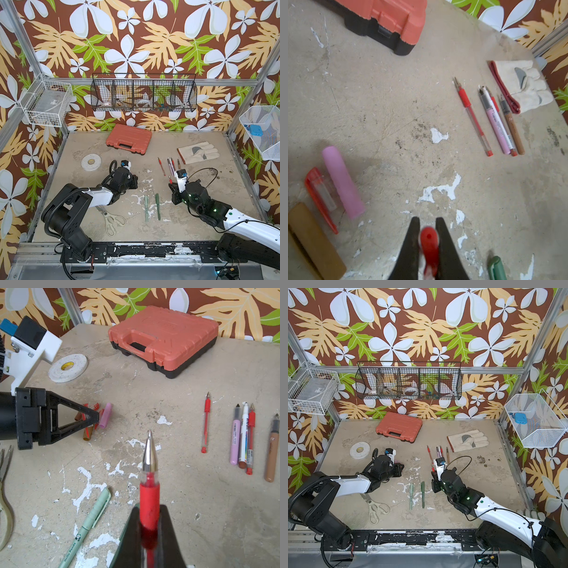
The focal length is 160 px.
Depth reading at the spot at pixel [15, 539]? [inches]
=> Close to 9.9 inches.
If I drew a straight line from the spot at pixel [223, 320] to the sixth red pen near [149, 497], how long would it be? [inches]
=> Roughly 21.6 inches.
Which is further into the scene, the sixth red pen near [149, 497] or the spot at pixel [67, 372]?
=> The farther one is the spot at pixel [67, 372].
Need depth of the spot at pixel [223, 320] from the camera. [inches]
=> 17.7 inches, roughly.
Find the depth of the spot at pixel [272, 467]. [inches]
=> Estimated at 8.9 inches.
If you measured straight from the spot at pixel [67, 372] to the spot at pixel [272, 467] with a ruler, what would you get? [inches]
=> Somewhere around 20.5 inches.
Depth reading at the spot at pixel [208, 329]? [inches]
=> 14.8 inches from the camera.
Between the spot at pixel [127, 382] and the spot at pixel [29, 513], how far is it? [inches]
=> It comes to 12.6 inches.
